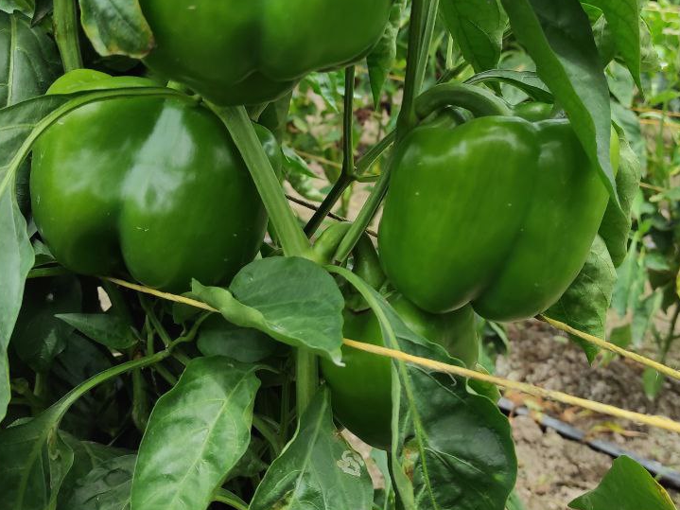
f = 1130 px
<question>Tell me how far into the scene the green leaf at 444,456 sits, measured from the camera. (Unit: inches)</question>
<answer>14.2</answer>
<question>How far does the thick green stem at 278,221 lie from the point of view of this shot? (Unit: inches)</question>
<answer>15.1</answer>
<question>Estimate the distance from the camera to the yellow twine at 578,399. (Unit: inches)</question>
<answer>13.4</answer>
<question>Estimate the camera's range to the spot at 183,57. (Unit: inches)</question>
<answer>12.8</answer>
